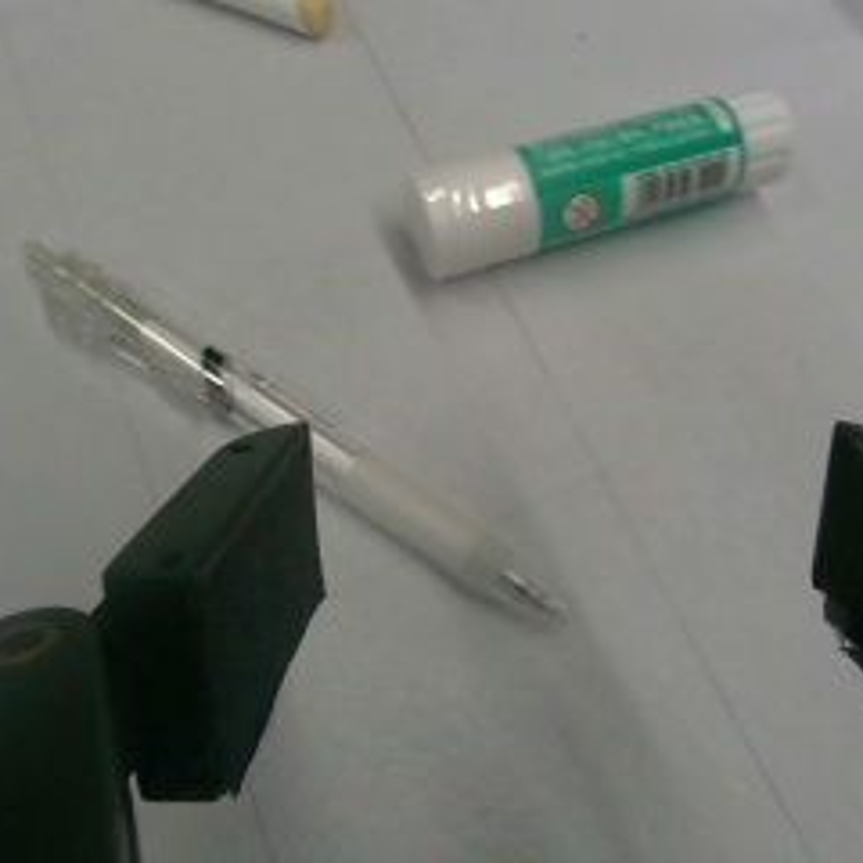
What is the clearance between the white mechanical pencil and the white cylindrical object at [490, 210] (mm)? 41
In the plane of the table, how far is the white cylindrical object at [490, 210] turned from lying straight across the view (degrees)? 19
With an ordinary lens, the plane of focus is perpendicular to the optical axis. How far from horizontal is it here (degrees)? 22
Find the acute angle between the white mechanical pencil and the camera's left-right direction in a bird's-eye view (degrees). 35
